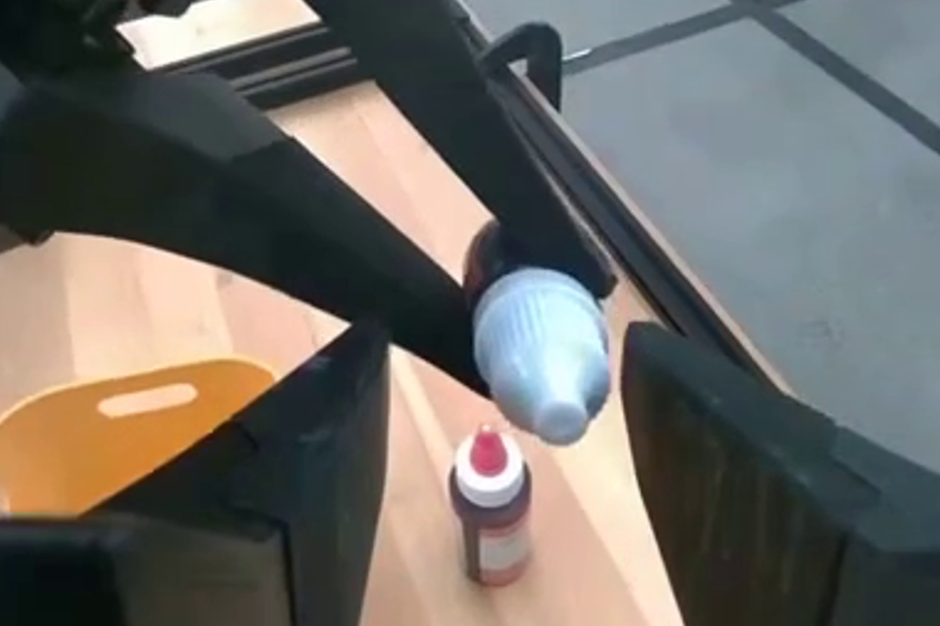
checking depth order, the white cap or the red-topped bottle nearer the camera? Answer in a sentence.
Out of the white cap and the red-topped bottle, closest to the camera is the white cap.
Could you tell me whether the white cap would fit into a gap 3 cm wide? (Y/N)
Y
